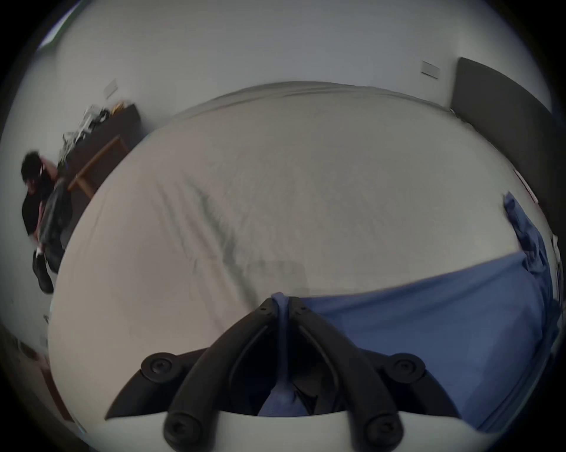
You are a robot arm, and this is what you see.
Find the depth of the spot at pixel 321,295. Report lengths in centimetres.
12.3

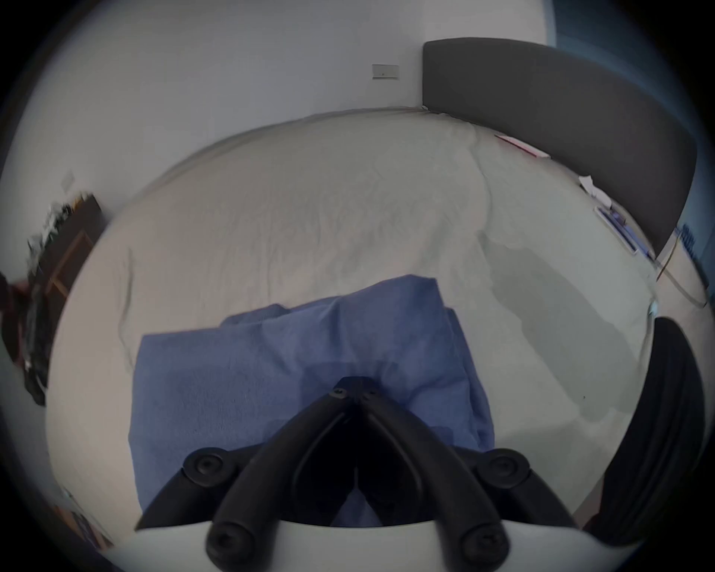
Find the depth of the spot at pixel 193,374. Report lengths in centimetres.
12.6

